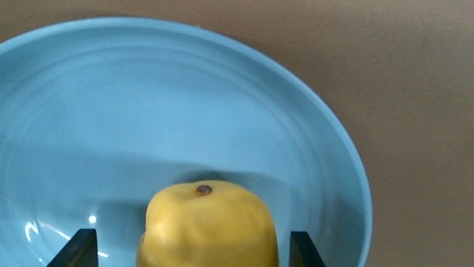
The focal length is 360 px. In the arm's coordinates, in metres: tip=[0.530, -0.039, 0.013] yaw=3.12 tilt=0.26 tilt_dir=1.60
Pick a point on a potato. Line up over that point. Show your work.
Potato: pixel (208, 254)
Where the gripper would land: (196, 241)
Offset right in the image: about 0.006 m
Offset up in the image: about 0.022 m, after correcting for the viewing angle (in raw pixels, the point is below the landing spot)
Image right, in the arm's axes = (cos(yaw), sin(yaw)) = (cos(3.12), sin(3.12)) = (-1.000, 0.022)
Image up, in the arm's axes = (-sin(yaw), cos(yaw)) = (-0.022, -1.000)
Move = offset right * image right + offset up * image up = 0.006 * (-1.000, 0.022) + 0.022 * (-0.022, -1.000) = (-0.006, -0.022) m
New position = tip + move = (0.530, -0.039) + (-0.006, -0.022) = (0.524, -0.061) m
Length of the move = sqrt((-0.006)^2 + (-0.022)^2) = 0.023 m
Lined up already (within 0.02 m)? 0.023 >= 0.02, so no
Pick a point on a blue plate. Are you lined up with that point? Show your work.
Blue plate: pixel (107, 111)
Where the gripper would land: (196, 241)
Offset right in the image: about -0.035 m
Offset up in the image: about 0.061 m
Image right, in the arm's axes = (cos(yaw), sin(yaw)) = (cos(3.12), sin(3.12)) = (-1.000, 0.022)
Image up, in the arm's axes = (-sin(yaw), cos(yaw)) = (-0.022, -1.000)
Move = offset right * image right + offset up * image up = -0.035 * (-1.000, 0.022) + 0.061 * (-0.022, -1.000) = (0.034, -0.062) m
New position = tip + move = (0.530, -0.039) + (0.034, -0.062) = (0.564, -0.101) m
Length of the move = sqrt(0.034^2 + (-0.062)^2) = 0.071 m
Lined up (within 0.02 m)? 0.071 >= 0.02, so no
